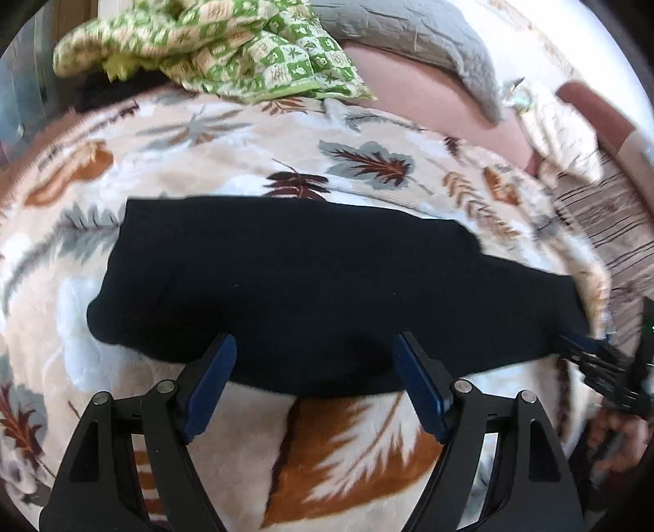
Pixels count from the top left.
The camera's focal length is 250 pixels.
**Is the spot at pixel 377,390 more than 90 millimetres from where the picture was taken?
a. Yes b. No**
a.

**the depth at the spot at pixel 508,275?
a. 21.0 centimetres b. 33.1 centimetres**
a.

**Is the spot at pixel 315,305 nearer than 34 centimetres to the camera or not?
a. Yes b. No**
a.

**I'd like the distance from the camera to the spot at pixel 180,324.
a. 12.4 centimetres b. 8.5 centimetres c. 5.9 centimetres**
a.

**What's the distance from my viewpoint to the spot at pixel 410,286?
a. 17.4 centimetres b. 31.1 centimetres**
a.

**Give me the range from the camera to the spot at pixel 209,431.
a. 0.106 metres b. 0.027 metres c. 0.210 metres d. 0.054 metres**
a.

